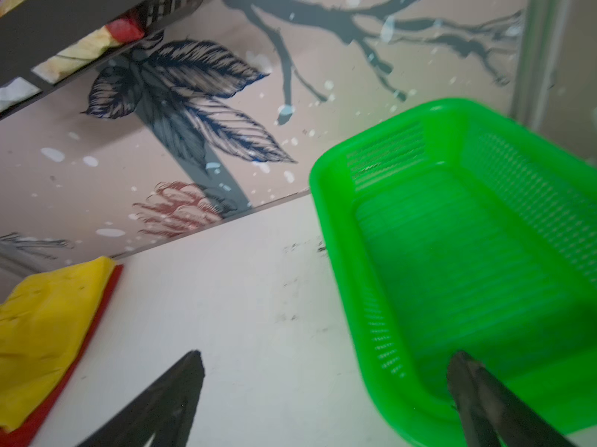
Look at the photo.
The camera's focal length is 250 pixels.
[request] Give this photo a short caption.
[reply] Green basket on a white table
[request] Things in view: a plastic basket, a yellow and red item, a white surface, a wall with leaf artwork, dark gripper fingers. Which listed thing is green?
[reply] Basket
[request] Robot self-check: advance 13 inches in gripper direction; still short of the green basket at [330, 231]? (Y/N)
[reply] N.
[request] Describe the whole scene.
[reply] An empty green plastic basket sits on the right of a white surface, with a yellow and red item at the left edge. Behind them is a pale wall decorated with leaves and branches, and part of a dark shelf or box holding colourful items shows at the top left. Two dark, blurry gripper fingers reach in from the bottom.
